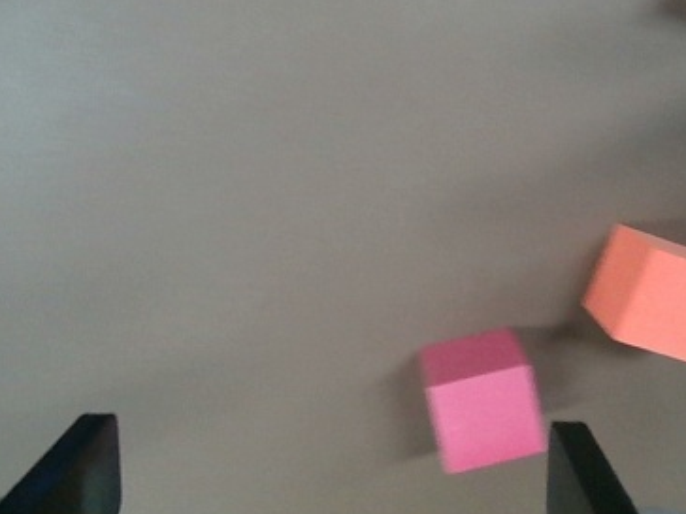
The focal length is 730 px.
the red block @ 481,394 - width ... 6.4 cm
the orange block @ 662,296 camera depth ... 42.2 cm
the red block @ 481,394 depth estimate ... 43.1 cm
